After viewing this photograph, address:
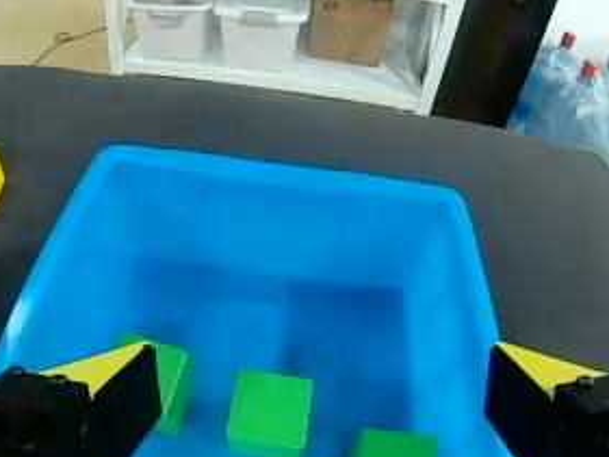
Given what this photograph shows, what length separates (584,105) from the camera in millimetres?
1211

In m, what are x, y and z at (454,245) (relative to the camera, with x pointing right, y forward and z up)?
(0.063, 0.188, -0.008)

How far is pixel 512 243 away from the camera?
11.25 inches

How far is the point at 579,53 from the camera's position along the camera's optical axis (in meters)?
1.573

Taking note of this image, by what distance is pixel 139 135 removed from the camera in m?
0.318

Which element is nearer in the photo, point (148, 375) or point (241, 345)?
point (148, 375)

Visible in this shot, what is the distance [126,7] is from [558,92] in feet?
4.955

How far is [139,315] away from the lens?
218 millimetres

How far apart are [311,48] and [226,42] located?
30.9 centimetres

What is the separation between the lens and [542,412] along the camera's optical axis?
0.087 m

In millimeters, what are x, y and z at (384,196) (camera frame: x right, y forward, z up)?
(35, 199, 14)

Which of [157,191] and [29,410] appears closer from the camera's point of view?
[29,410]

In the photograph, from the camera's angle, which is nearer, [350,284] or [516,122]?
[350,284]

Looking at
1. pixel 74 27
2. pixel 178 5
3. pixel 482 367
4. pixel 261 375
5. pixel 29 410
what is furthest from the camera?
pixel 74 27

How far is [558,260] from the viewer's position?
0.278 m

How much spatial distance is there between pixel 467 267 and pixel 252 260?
0.360 feet

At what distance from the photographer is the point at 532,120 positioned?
4.883 feet

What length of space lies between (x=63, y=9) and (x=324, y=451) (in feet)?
8.601

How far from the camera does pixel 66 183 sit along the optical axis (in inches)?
10.94

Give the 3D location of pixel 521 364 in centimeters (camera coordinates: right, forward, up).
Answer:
(5.4, 10.3, -3.5)

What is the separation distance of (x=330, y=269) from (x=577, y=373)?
153mm

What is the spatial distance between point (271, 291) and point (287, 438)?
0.092 meters

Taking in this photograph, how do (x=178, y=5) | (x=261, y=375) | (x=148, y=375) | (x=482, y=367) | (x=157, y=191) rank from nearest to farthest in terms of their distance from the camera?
1. (x=148, y=375)
2. (x=482, y=367)
3. (x=261, y=375)
4. (x=157, y=191)
5. (x=178, y=5)
